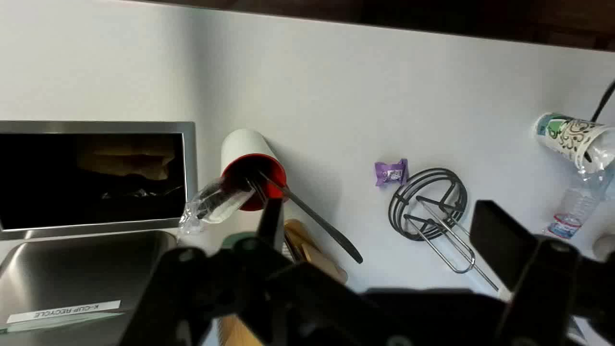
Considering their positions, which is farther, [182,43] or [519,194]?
[519,194]

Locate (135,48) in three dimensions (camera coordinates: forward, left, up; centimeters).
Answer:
(45.7, 22.6, 16.4)

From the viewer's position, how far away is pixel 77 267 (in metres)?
0.506

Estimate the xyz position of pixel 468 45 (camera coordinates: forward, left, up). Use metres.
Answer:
(0.590, -0.264, 0.215)

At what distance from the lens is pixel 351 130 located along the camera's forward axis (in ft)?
1.980

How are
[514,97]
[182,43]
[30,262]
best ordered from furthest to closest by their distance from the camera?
[514,97] > [30,262] > [182,43]

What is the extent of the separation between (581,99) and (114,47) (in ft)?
2.754

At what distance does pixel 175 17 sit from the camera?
0.454m

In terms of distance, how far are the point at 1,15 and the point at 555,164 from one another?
0.988 m

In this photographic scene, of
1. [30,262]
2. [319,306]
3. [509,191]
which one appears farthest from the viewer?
[509,191]

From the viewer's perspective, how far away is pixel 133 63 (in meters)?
0.465

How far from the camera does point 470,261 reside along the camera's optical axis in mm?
851

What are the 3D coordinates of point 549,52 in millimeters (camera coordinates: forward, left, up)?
(641, -436, 222)

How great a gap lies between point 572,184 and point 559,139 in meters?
0.244

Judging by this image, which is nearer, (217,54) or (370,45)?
(217,54)

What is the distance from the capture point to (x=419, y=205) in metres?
0.723

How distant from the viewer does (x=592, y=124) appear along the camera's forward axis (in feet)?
2.047

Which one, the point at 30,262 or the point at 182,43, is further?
the point at 30,262

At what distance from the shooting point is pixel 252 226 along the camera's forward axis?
0.642 m

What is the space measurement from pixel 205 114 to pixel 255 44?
125 millimetres

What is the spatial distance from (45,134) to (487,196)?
81.0 cm

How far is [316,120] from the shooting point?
0.577 meters

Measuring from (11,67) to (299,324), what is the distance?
1.700ft
